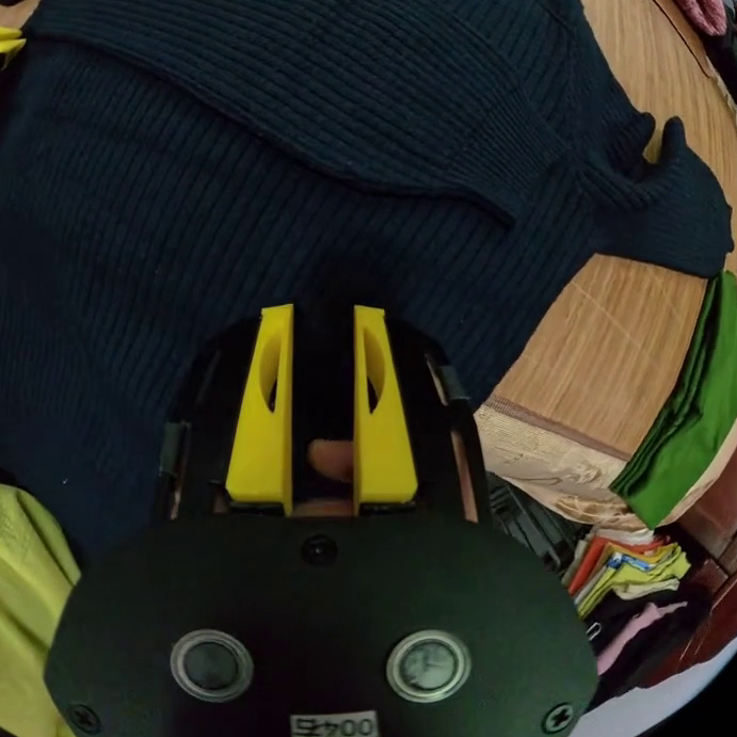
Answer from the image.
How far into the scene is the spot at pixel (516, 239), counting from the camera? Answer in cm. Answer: Maybe 16.1 centimetres.
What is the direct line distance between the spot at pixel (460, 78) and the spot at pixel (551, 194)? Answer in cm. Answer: It's about 9.7 centimetres.
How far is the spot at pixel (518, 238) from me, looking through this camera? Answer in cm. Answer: Looks like 16.1 centimetres.
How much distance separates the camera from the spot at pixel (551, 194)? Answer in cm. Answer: Looks like 16.1 centimetres.
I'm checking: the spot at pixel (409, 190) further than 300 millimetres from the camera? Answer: no
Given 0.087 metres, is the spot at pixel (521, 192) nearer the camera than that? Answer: no
